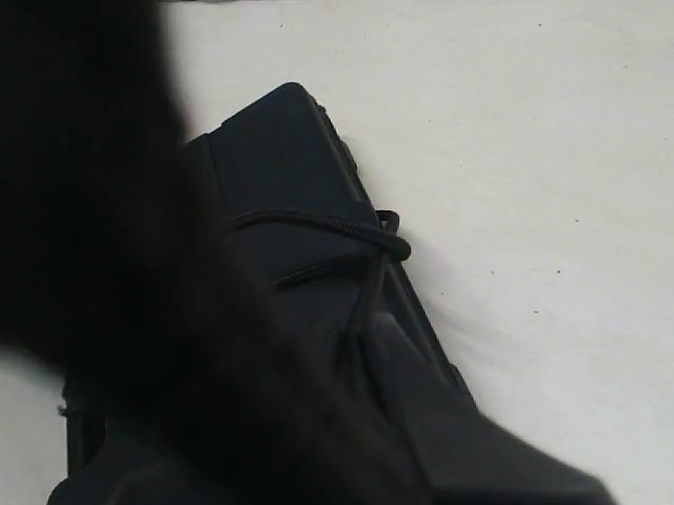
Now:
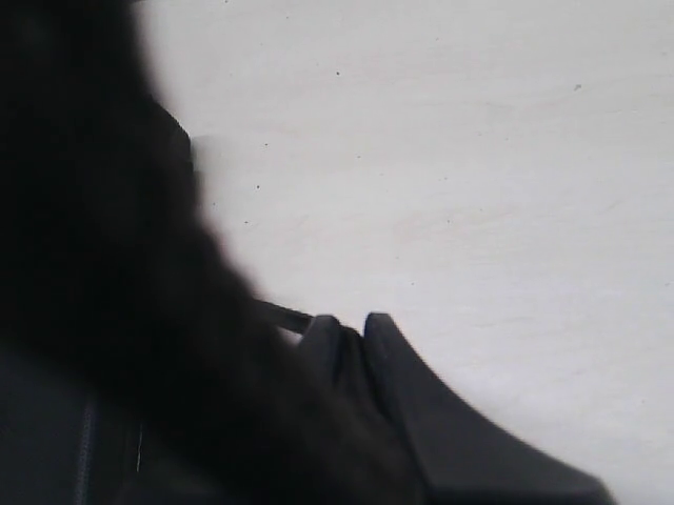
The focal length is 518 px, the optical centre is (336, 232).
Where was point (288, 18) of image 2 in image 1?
[625, 62]
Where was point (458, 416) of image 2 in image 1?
on the gripper
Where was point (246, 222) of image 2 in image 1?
[537, 310]
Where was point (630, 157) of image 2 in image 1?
out of view
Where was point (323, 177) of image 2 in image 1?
[662, 290]
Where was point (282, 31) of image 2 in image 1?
[615, 76]
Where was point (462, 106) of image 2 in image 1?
out of view
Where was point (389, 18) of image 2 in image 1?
out of view
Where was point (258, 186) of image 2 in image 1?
[559, 269]
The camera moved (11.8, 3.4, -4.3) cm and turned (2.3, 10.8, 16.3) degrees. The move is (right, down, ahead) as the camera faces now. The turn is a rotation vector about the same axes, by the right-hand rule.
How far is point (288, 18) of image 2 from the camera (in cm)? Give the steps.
Same point in image 1: (625, 62)
Lens distortion: small
With the camera's turn undone = (625, 62) rotated by (-2.3, -10.8, -16.3) degrees = (456, 41)
Disparity in x = 456 − 288 = 168 px
Pixels from centre = 456 − 336 = 120 px
Depth = (focal length × move right − pixels from centre × move ahead) / disparity = (518 × 11.8 − 120 × (-4.3)) / 168 = (6112.4 − (-516)) / 168 = 6628.4 / 168 = 39.5 cm
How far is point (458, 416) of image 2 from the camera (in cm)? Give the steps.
Same point in image 1: it moves with the camera, so can't triangulate
Estimated depth ≈ 7.5 cm
